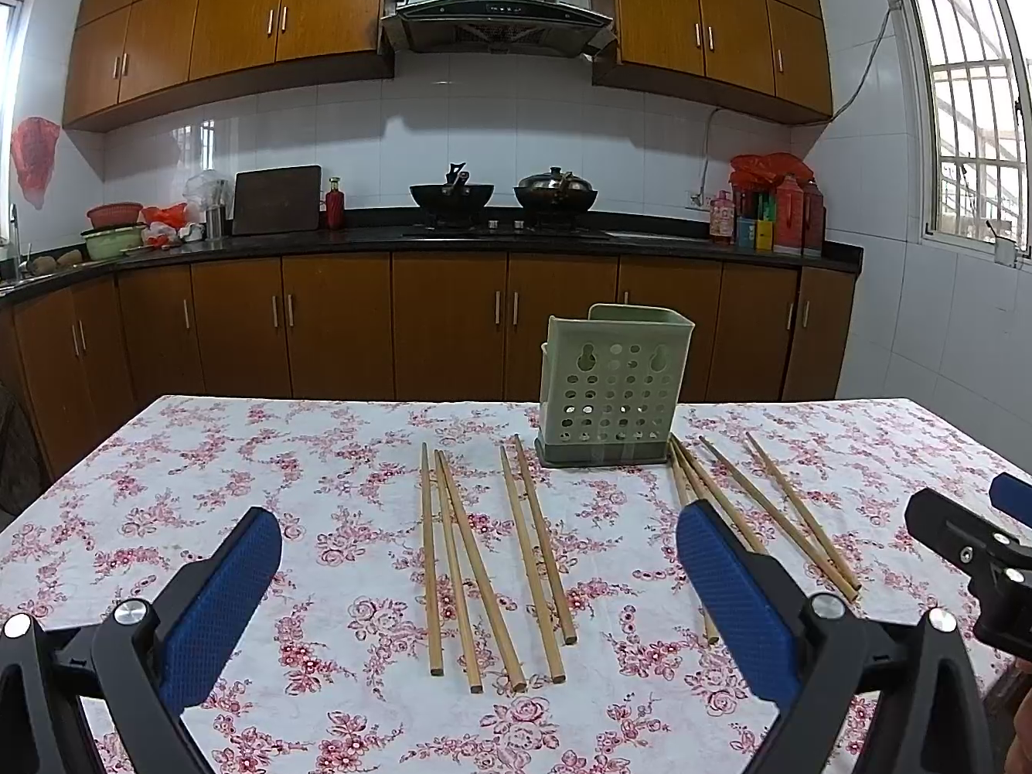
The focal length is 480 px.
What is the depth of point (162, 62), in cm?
135.3
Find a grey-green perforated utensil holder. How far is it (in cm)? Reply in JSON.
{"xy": [611, 369], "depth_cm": 41.0}
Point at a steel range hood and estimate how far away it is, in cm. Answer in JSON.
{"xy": [500, 10], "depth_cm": 133.8}
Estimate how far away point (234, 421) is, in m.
0.499
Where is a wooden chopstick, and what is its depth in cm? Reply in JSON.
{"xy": [457, 502], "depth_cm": 37.9}
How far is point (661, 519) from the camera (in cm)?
35.9
